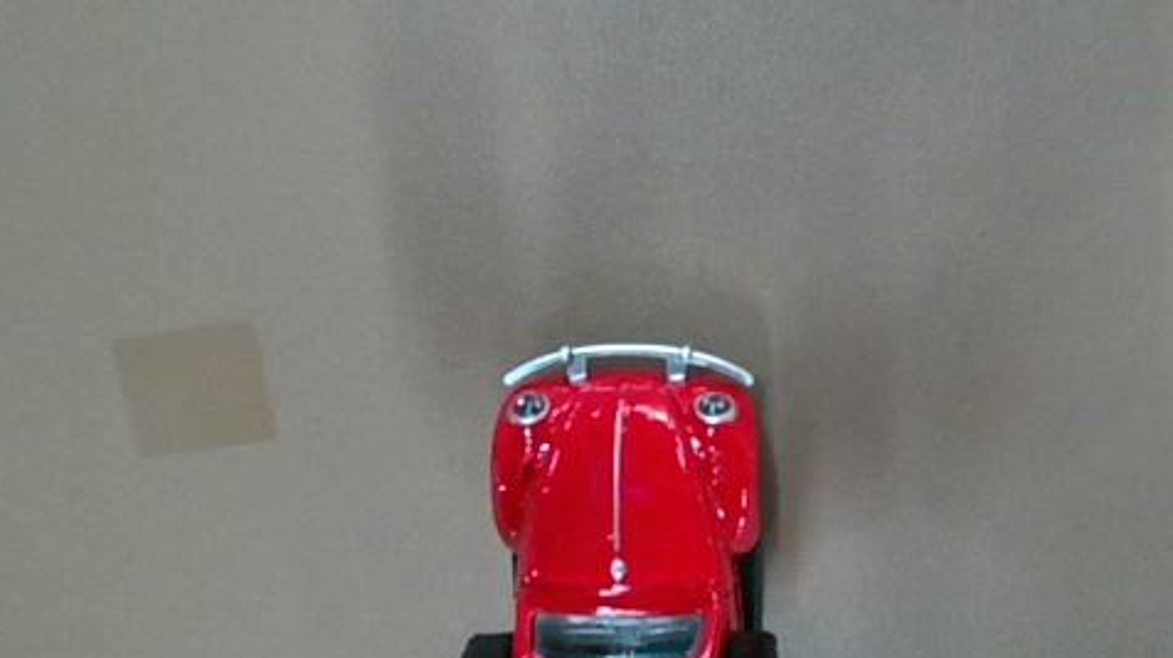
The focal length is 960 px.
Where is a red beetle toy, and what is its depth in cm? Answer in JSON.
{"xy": [629, 526], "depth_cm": 14.1}
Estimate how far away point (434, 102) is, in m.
0.170
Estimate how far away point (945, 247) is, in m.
0.166
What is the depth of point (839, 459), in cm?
17.2
